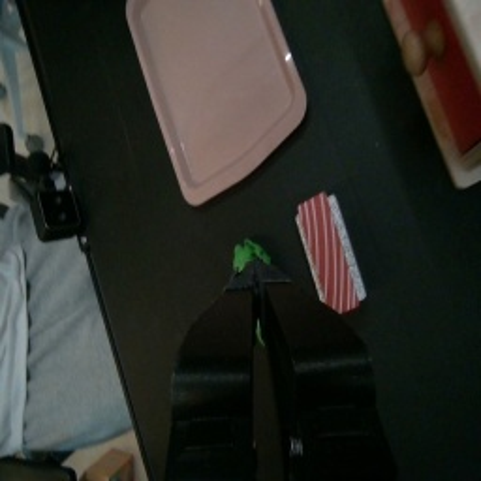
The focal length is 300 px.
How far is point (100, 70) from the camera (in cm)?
39.3
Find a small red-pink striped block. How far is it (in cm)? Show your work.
Location: (333, 250)
Edge pixels: (309, 260), (352, 247)
Size in pixels = √((352 - 309)² + (260 - 247)²) = 45 px
True size ≈ 3.6 cm
Depth = focal length × true size / size in pixels = 300 × 3.6 / 45 = 24.0 cm
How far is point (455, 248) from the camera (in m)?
0.23
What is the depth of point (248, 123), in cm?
30.0
